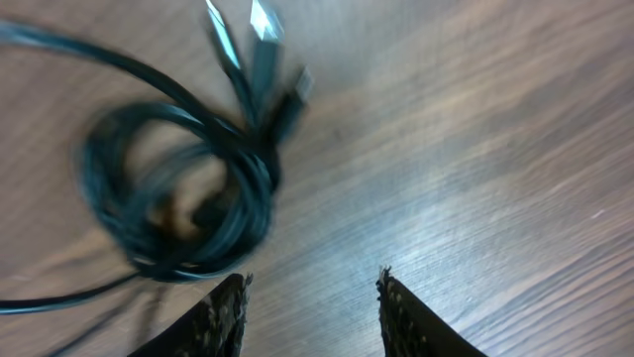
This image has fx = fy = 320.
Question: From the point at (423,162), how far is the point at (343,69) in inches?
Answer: 2.6

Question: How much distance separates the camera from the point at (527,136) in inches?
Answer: 6.9

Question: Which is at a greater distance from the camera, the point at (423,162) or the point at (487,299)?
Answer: point at (487,299)

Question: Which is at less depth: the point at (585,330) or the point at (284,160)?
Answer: point at (284,160)

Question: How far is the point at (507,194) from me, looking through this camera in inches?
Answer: 7.3

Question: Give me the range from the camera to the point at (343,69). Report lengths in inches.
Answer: 6.4

